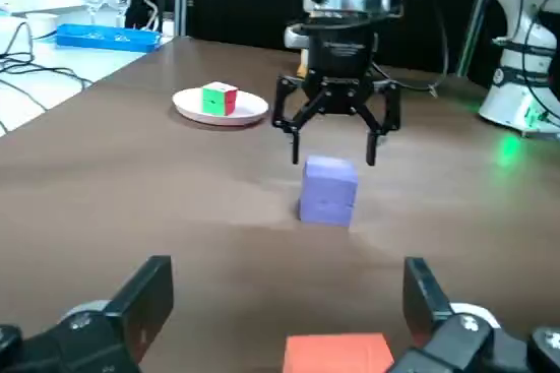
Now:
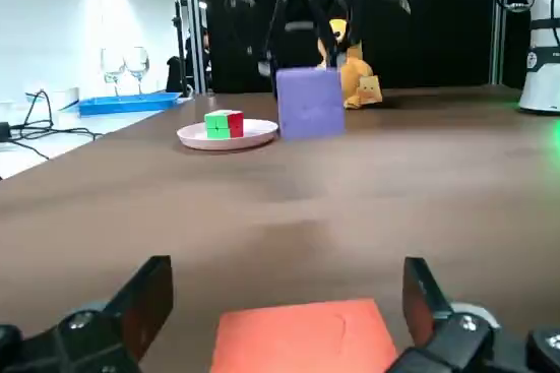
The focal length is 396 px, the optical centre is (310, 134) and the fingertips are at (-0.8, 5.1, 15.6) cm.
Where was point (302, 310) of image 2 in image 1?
[321, 341]
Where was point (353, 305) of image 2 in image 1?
[367, 341]
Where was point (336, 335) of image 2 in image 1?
[353, 364]
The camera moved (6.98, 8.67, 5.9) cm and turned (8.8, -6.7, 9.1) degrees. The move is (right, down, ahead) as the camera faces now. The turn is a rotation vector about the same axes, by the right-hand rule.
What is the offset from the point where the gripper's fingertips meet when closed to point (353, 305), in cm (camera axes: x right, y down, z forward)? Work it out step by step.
Match in image 1: (367, 341)
Lens distortion: small
Corrected for the turn = (367, 341) rotated by (-8.8, 6.7, -9.1) degrees = (466, 416)
Shift in x = 466 − 353 = 113 px
Pixels from centre = 466 − 310 = 156 px
Depth = (focal length × move right − pixels from centre × move ahead) ÷ shift = (396 × 6.98 − 156 × 5.9) ÷ 113 = (2764.08 − 920.4) ÷ 113 = 1843.68 ÷ 113 = 16.3 cm
Right of the camera = (x − centre x) × depth ÷ focal length = (353 − 310) × 16.3 ÷ 396 = 1.8 cm
Down from the camera = (y − centre y) × depth ÷ focal length = (305 − 134) × 16.3 ÷ 396 = 7.0 cm
From the fingertips = (right, down, depth) − fingertips = (1.8, 7.0, 16.3) − (-0.8, 5.1, 15.6) = (2.6, 1.9, 0.7) cm
Between the fingers? no
